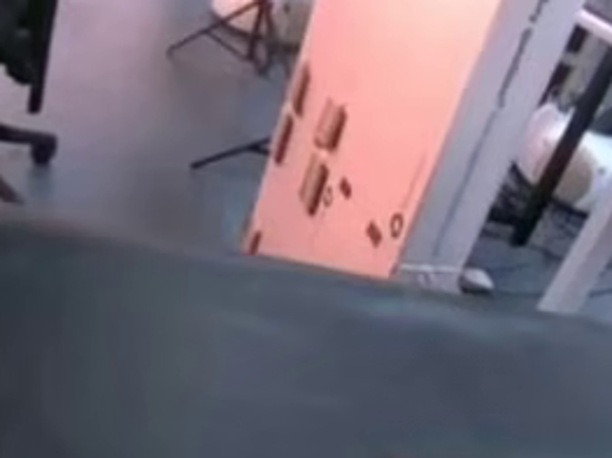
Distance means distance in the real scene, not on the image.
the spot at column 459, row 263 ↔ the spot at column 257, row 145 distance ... 1.41 m
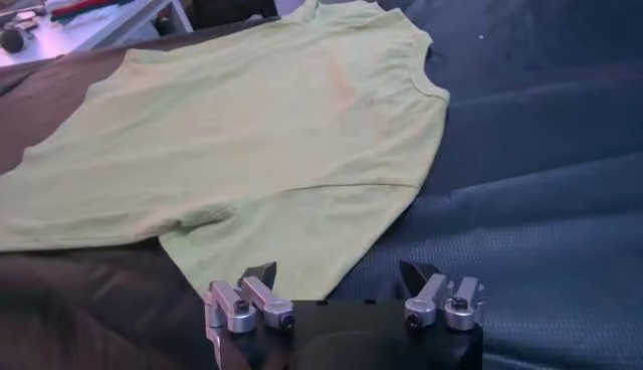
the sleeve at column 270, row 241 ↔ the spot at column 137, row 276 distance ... 0.13 m
